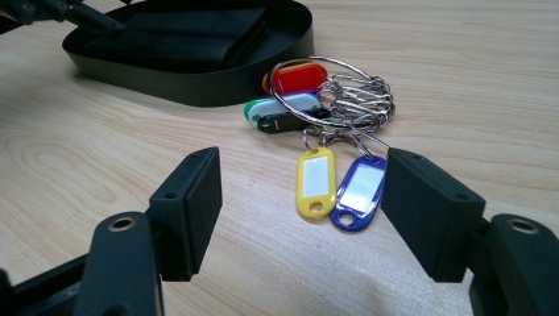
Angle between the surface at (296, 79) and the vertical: 22 degrees
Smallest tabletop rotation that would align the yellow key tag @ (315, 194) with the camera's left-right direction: 82 degrees
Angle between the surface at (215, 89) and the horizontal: 88 degrees
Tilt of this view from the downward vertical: 45 degrees
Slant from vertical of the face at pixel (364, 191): 83 degrees
